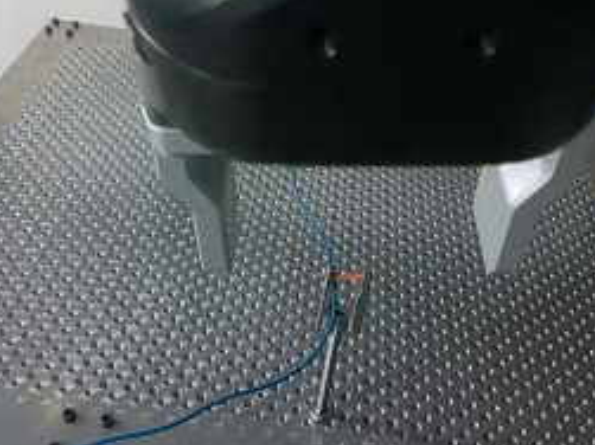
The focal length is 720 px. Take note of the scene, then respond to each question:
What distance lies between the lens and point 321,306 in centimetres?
68.9

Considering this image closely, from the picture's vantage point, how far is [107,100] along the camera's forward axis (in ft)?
3.062

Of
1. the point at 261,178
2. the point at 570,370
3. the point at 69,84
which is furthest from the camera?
the point at 69,84

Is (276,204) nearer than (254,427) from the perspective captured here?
No

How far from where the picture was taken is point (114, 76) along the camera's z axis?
98.1 centimetres

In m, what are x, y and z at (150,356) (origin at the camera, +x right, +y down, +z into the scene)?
(-0.127, 0.116, 0.626)

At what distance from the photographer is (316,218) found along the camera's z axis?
0.794 meters

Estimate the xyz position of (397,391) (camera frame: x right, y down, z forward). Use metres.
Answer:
(0.086, 0.147, 0.624)

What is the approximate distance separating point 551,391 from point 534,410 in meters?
0.031

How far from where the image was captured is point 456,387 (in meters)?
0.634

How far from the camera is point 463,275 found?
29.35 inches

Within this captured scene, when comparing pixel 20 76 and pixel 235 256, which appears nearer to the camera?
pixel 235 256

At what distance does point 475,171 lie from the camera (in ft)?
2.941

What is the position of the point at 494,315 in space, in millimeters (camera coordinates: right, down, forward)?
(193, 92, 706)

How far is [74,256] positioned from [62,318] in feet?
0.265

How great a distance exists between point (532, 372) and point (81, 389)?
1.296 ft

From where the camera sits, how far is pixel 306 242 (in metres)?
0.762

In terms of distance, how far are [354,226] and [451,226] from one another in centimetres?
11.2

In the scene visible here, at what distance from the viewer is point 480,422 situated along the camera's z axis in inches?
23.95

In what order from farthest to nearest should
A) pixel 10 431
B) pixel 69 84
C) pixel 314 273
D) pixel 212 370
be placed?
pixel 69 84 > pixel 314 273 > pixel 212 370 > pixel 10 431

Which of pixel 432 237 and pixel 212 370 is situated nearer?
pixel 212 370

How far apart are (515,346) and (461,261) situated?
0.118m

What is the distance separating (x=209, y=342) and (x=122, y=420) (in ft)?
0.346
